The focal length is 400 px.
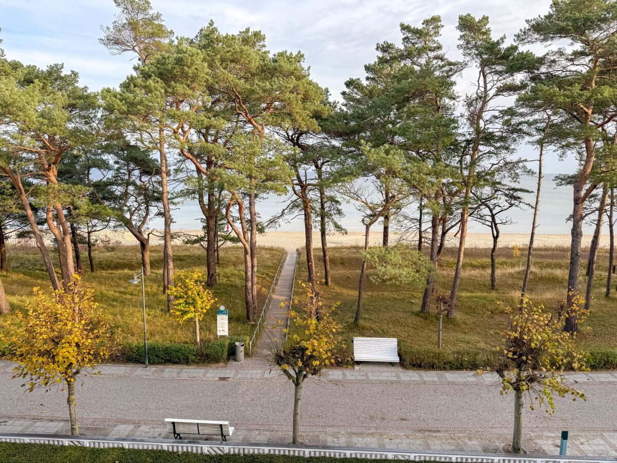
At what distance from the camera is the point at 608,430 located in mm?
10828

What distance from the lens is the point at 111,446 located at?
9.38 metres

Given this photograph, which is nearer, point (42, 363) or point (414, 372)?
point (42, 363)

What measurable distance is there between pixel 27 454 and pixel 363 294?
18493mm

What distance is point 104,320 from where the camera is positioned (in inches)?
439

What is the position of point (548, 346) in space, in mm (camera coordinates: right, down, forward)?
(5669, 2728, 9492)

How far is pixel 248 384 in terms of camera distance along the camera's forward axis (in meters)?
13.7

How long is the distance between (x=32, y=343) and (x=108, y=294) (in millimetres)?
13128

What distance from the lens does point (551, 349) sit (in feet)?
30.9

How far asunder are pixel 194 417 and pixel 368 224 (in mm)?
10312

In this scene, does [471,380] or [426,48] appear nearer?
[471,380]

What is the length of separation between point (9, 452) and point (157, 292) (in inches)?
535

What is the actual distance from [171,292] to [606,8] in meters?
18.8

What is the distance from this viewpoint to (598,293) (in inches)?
950

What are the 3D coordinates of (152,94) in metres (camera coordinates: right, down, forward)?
(-5.91, -5.17, 15.21)

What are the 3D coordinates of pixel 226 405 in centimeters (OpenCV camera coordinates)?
(-248, 527, 1216)

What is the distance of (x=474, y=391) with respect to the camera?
43.5 ft

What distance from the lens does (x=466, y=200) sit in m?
17.7

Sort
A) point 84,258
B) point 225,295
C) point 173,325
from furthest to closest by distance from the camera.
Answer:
point 84,258 > point 225,295 > point 173,325

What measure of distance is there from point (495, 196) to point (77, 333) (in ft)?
64.8

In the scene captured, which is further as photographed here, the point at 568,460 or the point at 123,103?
the point at 123,103

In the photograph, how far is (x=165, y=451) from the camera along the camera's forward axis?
9.22 meters

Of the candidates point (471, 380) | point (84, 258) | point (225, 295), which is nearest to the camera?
point (471, 380)
